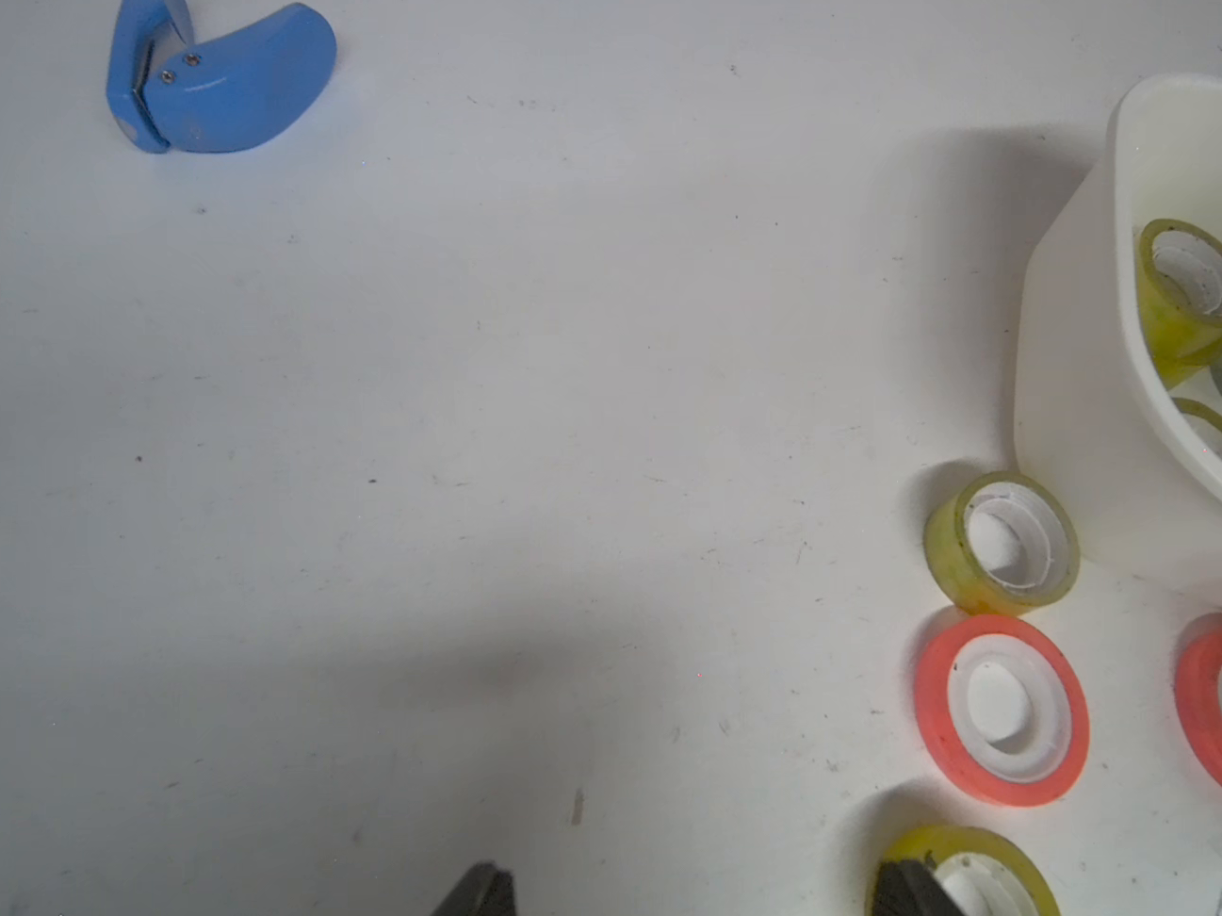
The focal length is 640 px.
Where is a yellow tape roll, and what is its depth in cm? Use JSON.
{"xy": [1002, 548], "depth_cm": 20.9}
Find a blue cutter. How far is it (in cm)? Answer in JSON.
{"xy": [210, 97], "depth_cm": 19.2}
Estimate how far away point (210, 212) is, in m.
0.202
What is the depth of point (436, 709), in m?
0.164
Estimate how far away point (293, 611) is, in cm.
16.5
